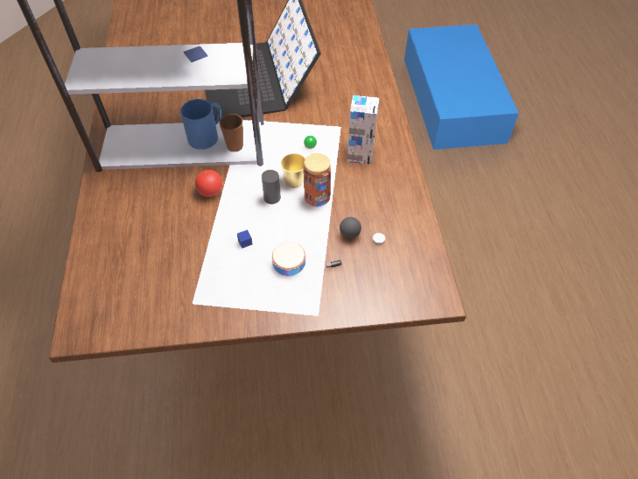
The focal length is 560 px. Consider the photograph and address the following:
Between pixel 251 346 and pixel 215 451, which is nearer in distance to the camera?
pixel 215 451

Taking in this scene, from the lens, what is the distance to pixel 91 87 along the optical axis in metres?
1.39

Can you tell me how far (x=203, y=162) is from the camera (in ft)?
5.30

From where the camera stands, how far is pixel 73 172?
269.8cm

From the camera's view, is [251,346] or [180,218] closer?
[180,218]

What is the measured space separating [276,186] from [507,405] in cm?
120.8

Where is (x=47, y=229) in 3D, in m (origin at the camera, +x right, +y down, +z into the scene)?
(-1.205, -0.043, 2.495)

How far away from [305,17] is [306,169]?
0.57 m

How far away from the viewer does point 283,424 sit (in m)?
2.00

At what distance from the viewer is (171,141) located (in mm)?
1666

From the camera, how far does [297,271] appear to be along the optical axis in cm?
139.6

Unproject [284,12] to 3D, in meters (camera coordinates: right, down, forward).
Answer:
(-0.113, -0.749, 1.857)

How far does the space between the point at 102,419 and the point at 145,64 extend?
1.27 m

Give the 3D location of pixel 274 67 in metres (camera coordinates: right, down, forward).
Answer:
(-0.148, -0.570, 1.868)

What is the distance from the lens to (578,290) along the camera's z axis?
7.607 feet

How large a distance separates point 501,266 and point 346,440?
98.6 cm

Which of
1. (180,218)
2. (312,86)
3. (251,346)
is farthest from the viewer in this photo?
(251,346)

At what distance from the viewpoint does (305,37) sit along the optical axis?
170.1 cm

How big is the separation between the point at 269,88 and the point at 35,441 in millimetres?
1454

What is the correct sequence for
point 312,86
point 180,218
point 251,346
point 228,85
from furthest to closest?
point 251,346, point 312,86, point 180,218, point 228,85

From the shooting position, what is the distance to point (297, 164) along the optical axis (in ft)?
5.16

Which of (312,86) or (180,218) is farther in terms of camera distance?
(312,86)

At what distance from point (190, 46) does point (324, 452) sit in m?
1.37
